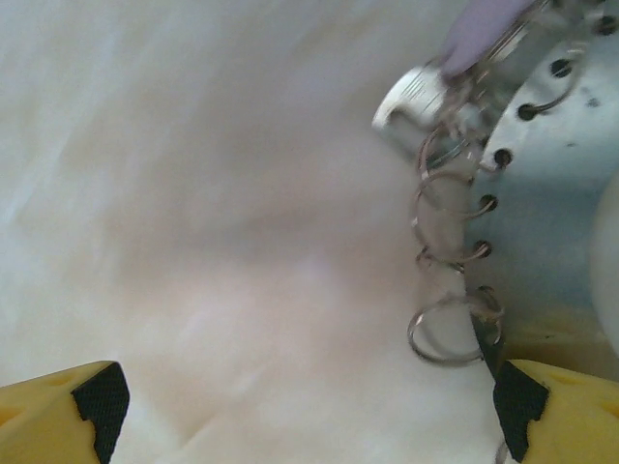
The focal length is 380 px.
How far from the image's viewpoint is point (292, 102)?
4.45 inches

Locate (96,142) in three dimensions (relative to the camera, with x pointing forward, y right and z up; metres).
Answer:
(0.139, -0.079, 0.034)

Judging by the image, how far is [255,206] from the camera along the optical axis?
119mm

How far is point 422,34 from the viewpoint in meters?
0.10

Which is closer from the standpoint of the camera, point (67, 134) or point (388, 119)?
point (388, 119)

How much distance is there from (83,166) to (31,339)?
0.08 metres

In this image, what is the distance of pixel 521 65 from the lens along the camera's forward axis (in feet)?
0.30

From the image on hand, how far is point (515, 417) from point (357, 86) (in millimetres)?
92

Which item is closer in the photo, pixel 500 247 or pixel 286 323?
pixel 500 247

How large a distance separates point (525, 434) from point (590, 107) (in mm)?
76

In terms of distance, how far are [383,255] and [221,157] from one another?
6.0 cm

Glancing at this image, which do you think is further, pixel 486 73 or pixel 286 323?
pixel 286 323

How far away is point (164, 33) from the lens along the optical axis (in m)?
0.13

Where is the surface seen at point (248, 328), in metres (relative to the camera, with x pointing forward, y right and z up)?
(0.122, -0.020, -0.029)

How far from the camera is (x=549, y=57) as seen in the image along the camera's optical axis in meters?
0.09

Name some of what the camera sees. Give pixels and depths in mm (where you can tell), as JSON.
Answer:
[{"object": "pale tag", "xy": [484, 25], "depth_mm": 95}, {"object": "silver key", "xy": [412, 102], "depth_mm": 102}, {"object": "keyring", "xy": [446, 361]}]

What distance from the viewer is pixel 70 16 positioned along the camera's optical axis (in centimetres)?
14.0

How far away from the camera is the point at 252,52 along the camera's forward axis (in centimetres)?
11.7
